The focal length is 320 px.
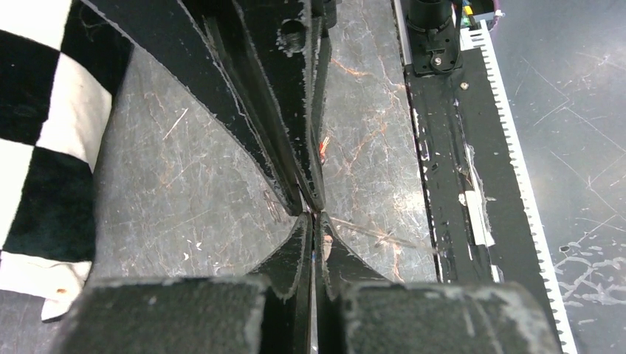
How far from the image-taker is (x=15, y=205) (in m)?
0.408

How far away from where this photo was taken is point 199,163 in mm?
517

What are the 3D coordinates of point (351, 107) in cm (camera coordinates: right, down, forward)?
(5.1, -10.9, 49.1)

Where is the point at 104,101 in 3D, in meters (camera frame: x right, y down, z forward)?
(-0.366, -0.132, 0.543)

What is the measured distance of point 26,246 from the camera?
42.5 cm

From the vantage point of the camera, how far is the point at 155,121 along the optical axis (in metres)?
0.562

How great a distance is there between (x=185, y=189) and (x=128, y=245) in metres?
0.125

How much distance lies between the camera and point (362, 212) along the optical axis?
43.8 centimetres

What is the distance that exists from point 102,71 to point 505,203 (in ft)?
2.151

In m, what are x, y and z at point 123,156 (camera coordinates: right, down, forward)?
(-0.339, -0.037, 0.553)

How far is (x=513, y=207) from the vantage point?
1.307 ft

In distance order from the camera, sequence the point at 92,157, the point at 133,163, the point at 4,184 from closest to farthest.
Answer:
the point at 4,184
the point at 92,157
the point at 133,163

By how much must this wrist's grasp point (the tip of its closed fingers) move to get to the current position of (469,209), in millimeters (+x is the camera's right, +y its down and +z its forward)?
(197, 23, 261)

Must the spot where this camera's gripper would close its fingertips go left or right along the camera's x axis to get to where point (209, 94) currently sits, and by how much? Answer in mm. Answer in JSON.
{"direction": "left", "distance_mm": 31}

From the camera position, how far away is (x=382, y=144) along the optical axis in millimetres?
462

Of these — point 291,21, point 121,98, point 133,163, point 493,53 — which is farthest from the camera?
point 121,98

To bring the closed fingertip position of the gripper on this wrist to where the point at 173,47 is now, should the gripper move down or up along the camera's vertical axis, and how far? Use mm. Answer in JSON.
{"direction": "up", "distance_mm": 53}

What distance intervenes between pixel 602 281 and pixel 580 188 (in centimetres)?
10.9

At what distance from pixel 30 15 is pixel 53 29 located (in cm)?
2.7

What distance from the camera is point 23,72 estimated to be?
16.83 inches

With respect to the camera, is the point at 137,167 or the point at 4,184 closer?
the point at 4,184

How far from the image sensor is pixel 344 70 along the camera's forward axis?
51.4 centimetres

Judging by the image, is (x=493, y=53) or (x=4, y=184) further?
(x=493, y=53)

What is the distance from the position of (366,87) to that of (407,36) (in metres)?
0.107

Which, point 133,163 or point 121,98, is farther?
point 121,98

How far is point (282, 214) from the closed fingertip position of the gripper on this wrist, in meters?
0.318

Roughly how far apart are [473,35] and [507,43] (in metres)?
0.049
